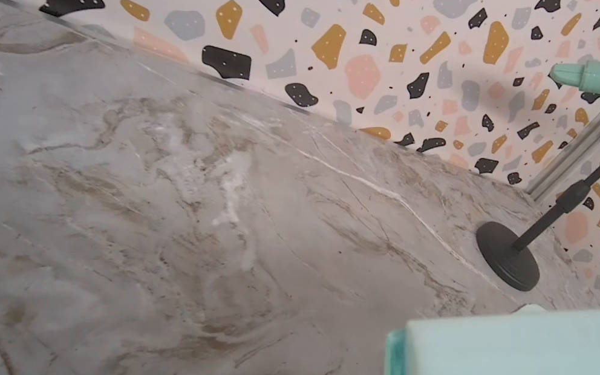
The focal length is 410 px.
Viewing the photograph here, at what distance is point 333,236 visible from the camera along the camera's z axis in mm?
422

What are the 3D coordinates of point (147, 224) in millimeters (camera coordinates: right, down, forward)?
(-109, 29, 343)

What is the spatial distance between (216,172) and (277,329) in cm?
15.8

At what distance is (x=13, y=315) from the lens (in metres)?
0.26

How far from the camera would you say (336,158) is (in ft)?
1.72

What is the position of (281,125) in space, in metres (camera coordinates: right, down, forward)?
(-0.016, -0.065, 0.518)

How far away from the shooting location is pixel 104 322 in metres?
0.28

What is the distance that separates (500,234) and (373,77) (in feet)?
0.94

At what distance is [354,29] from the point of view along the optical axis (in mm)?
550

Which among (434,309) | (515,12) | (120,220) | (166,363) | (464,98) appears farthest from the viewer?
(464,98)

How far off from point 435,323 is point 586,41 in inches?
29.26

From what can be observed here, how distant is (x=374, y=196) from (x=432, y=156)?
0.871 ft

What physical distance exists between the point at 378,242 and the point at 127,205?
0.783ft

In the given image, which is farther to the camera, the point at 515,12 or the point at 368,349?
the point at 515,12

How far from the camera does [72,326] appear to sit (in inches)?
10.65

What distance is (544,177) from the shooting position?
2.605ft

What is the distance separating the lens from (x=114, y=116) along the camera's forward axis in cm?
40.8

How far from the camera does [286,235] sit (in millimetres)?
395

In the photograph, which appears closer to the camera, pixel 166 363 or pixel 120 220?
pixel 166 363

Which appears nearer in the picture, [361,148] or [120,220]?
[120,220]

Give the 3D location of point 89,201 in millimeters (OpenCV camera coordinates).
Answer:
(-144, 13, 338)

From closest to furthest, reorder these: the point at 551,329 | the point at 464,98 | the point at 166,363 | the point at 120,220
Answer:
the point at 551,329, the point at 166,363, the point at 120,220, the point at 464,98

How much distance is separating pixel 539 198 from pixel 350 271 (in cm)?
62.5
